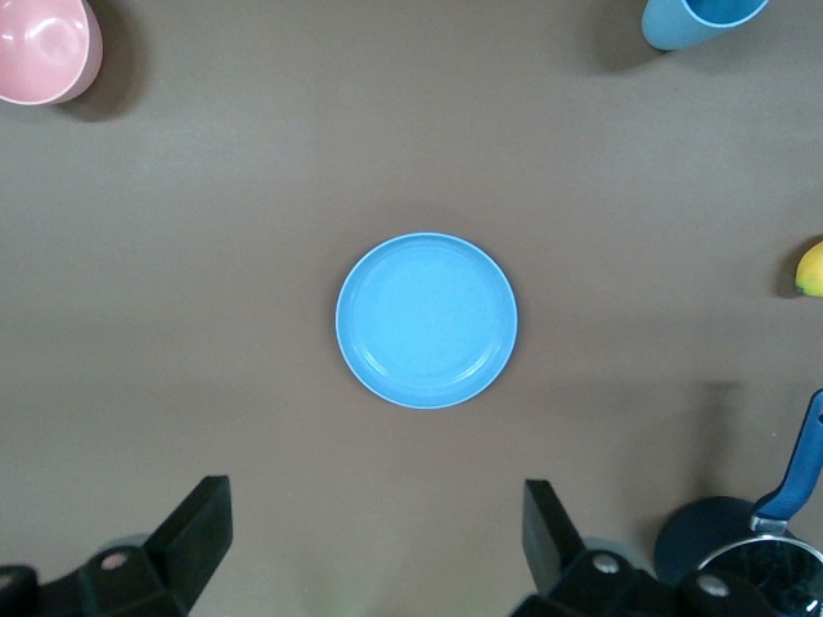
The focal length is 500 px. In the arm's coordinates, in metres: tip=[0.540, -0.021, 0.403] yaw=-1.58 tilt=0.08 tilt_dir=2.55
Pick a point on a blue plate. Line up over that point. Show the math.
Blue plate: pixel (427, 309)
Going straight down, the gripper lands at: (416, 299)
Gap right in the picture ~ 0.012 m
Gap up in the picture ~ -0.011 m
Picture right, in the arm's axes = (cos(yaw), sin(yaw)) = (cos(-1.58), sin(-1.58)) = (-0.009, -1.000)
Picture up, in the arm's axes = (-sin(yaw), cos(yaw)) = (1.000, -0.009)
Move = gap right * picture right + gap up * picture up = 0.012 * (-0.009, -1.000) + (-0.011) * (1.000, -0.009) = (-0.011, -0.012) m
Target = tip + move = (0.540, -0.021) + (-0.011, -0.012) = (0.529, -0.033) m
Distance to move = sqrt((-0.011)**2 + (-0.012)**2) = 0.016 m
Lined up already (within 0.02 m)? 0.016 < 0.02, so yes
